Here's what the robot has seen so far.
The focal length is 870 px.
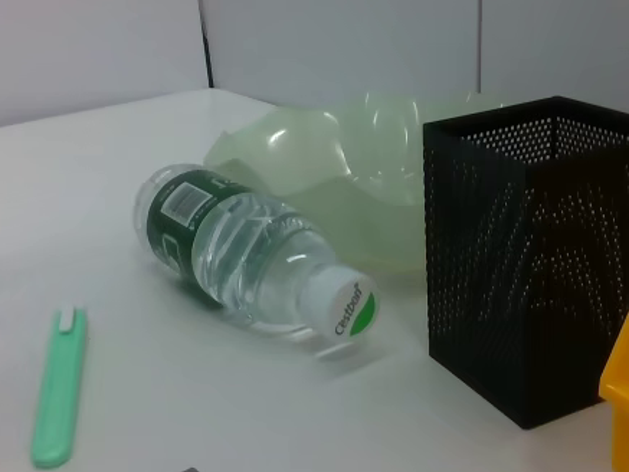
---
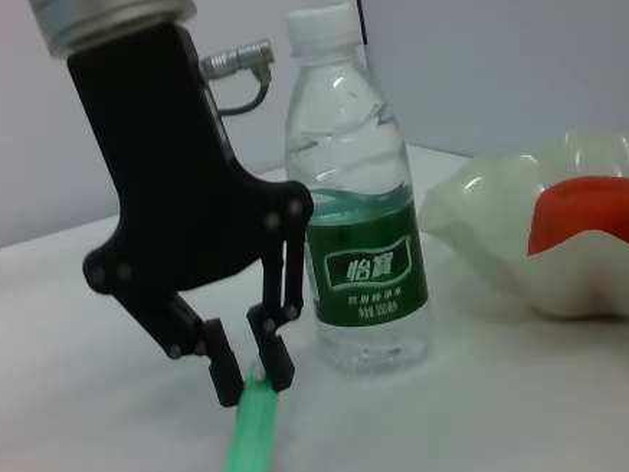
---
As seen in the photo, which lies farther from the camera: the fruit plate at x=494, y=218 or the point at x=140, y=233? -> The fruit plate at x=494, y=218.
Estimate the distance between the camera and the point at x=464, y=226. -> ~17.4in.
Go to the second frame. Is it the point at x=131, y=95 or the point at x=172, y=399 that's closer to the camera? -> The point at x=131, y=95.
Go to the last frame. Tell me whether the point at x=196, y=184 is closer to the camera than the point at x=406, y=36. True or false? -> True.
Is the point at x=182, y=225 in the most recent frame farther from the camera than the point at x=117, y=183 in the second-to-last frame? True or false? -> False.
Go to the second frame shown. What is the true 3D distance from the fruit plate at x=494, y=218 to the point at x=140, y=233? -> ~12.1in.
